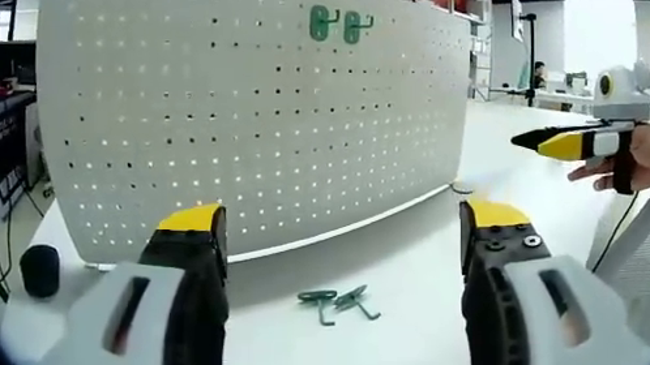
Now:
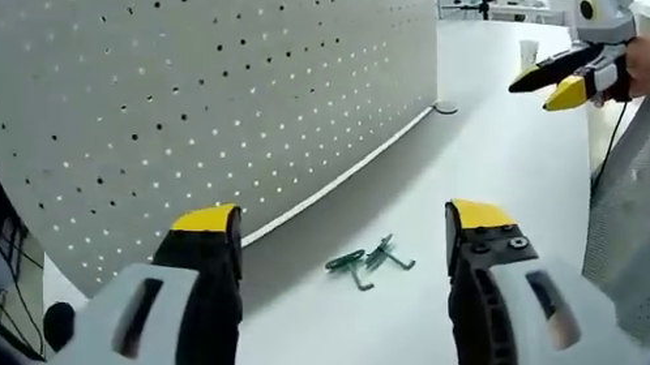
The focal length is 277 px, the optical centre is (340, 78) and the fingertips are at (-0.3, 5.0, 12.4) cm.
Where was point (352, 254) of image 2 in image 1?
[325, 292]
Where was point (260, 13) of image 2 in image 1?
[298, 71]
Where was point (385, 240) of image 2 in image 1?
[359, 289]
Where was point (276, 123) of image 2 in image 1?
[291, 166]
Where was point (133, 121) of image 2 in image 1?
[171, 130]
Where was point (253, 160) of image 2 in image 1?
[264, 192]
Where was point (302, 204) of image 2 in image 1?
[296, 242]
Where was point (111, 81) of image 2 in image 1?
[162, 93]
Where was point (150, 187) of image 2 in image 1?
[169, 184]
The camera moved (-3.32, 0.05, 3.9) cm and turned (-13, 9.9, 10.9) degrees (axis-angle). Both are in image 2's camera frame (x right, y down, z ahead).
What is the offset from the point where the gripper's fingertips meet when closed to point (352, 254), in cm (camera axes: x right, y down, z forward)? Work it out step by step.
Match in image 1: (325, 292)
Lens distortion: too large to triangulate
Estimated depth ≈ 24.0 cm
Right of the camera ≈ 1.2 cm
Down from the camera ≈ 17.9 cm
From the fingertips = (right, down, depth) − fingertips = (1.2, 17.9, 24.0) − (-0.3, 5.0, 12.4) = (1.5, 12.9, 11.6) cm
Between the fingers? no
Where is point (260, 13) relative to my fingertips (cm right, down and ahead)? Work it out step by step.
Match in image 1: (298, 71)
Lens distortion: too large to triangulate
Estimated depth ≈ 26.6 cm
Right of the camera ≈ -8.1 cm
Down from the camera ≈ -6.6 cm
From the fingertips = (right, down, depth) − fingertips = (-8.1, -6.6, 26.6) − (-0.3, 5.0, 12.4) = (-7.8, -11.6, 14.2) cm
Between the fingers? no
